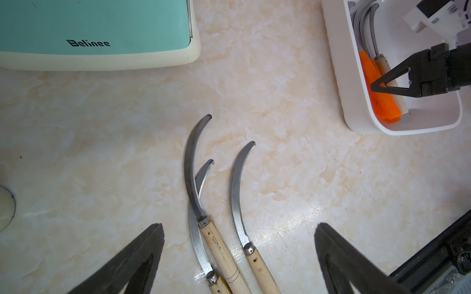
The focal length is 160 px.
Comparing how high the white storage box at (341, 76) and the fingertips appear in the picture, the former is higher.
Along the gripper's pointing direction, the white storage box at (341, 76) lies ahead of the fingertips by 0.292 m.
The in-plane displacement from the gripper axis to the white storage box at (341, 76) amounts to 0.213 m right and 0.046 m up.
